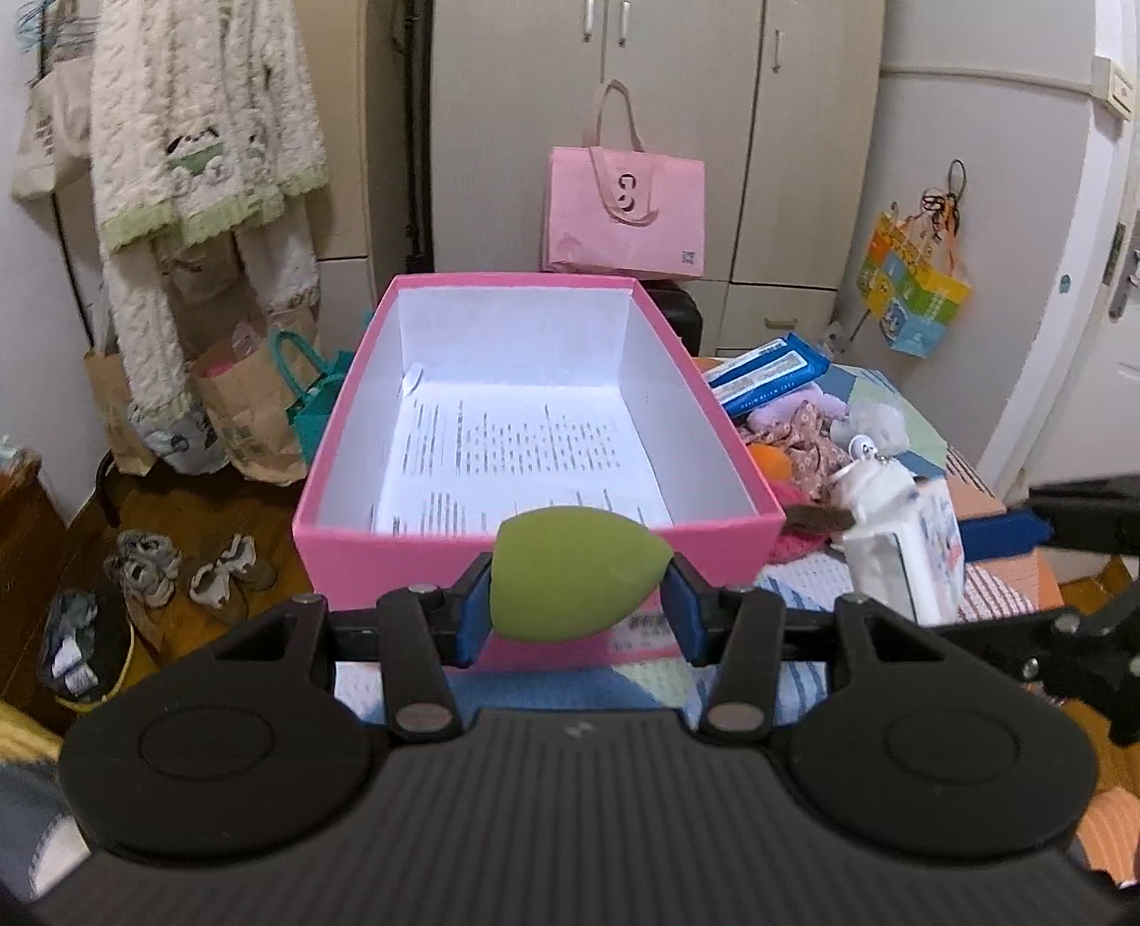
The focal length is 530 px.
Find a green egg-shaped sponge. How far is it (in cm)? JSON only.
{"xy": [571, 570], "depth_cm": 13.8}
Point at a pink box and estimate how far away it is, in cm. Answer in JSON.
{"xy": [492, 397], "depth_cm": 46.8}
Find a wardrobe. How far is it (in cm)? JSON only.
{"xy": [754, 88], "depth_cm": 95.2}
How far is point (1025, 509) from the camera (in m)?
0.154
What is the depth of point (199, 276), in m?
1.050
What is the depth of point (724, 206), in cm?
112.1
